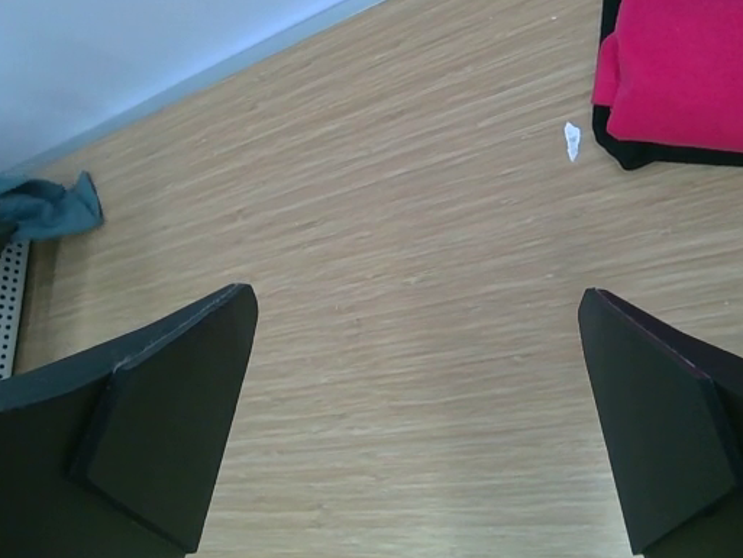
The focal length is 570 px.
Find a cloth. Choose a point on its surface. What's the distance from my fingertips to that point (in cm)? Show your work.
Where the fingertips would meet: pixel (413, 302), depth ≈ 14.9 cm
Cloth: pixel (47, 212), depth ≈ 63.3 cm
Forward = object depth − fingertip depth = 63.3 − 14.9 = 48.4 cm
Right of the fingertips ≈ -42.1 cm
Down from the fingertips ≈ -4.2 cm
Straight-line distance = √(forward² + right² + down²) = √(48.4² + (-42.1)² + (-4.2)²) = 64.3 cm
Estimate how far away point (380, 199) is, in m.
0.453
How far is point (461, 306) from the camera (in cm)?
39.5
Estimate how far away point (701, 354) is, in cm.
9.8
